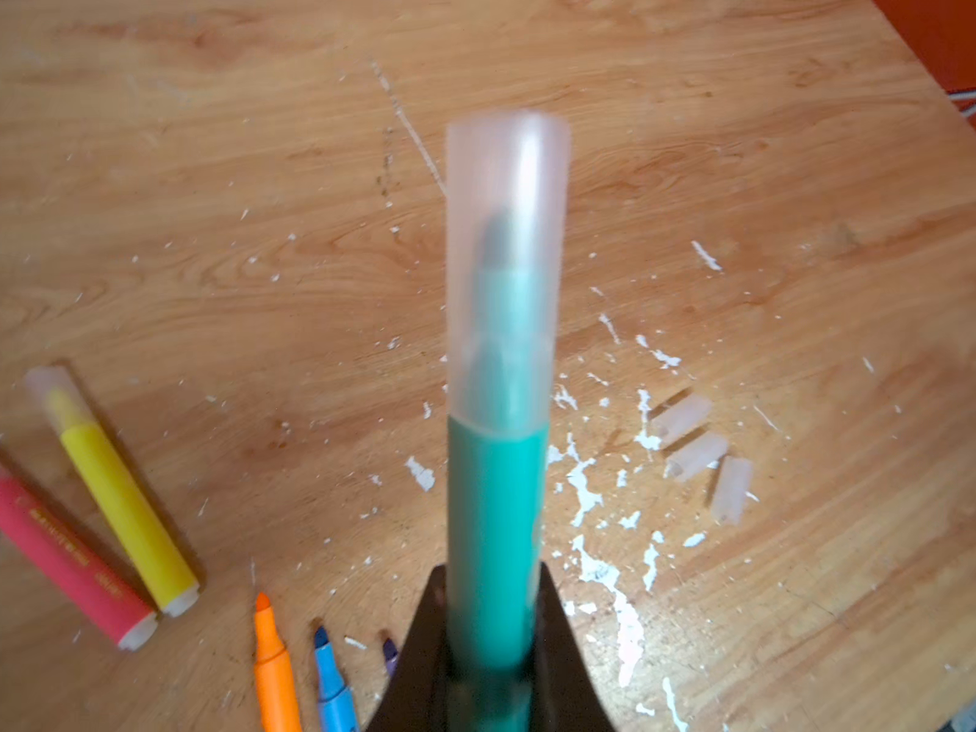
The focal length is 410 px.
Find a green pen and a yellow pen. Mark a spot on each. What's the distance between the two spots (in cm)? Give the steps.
Green pen: at (509, 150), depth ≈ 4.9 cm
Yellow pen: at (167, 575), depth ≈ 18.9 cm
Gap across the image ≈ 18.9 cm
Depth gap = 18.9 - 4.9 = 14.0 cm
Distance = √(gap across the image² + depth gap²) = √(18.9² + 14.0²) = 23.5 cm
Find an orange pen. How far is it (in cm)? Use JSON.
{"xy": [272, 662], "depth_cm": 18.5}
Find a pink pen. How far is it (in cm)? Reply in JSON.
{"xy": [82, 577], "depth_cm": 18.3}
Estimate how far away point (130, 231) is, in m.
0.247
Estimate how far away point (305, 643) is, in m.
0.199
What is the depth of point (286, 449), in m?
0.224
